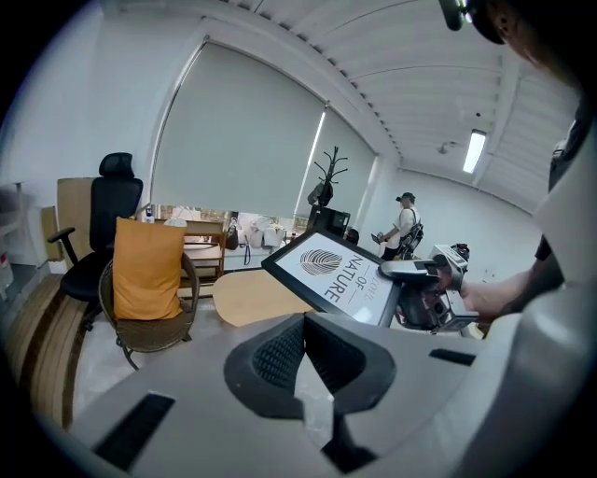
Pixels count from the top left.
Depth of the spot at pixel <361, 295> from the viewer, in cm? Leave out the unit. 18.8
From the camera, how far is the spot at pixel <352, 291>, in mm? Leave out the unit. 192
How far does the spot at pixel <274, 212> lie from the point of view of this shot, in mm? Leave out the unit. 1856
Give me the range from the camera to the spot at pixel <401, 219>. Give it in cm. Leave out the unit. 167.2
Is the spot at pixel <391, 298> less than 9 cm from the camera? No.
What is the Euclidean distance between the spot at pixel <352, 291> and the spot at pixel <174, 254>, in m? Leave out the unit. 0.848
